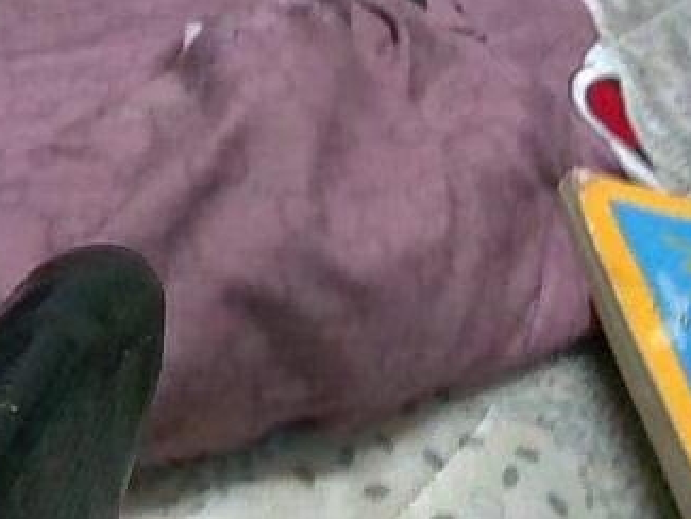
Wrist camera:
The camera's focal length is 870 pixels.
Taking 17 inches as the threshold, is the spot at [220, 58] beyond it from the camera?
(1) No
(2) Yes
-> (1)
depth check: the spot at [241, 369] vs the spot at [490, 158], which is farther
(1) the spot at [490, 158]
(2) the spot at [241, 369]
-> (1)
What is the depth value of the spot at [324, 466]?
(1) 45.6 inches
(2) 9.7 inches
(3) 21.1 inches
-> (2)
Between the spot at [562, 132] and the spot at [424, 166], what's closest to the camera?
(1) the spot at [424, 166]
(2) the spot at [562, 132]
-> (1)
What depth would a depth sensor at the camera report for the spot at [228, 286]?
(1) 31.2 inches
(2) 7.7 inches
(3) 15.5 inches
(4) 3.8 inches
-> (2)
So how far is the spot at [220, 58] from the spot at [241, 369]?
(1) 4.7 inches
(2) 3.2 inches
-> (2)
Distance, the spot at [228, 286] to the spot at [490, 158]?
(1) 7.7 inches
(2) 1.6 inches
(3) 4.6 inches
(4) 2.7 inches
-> (3)
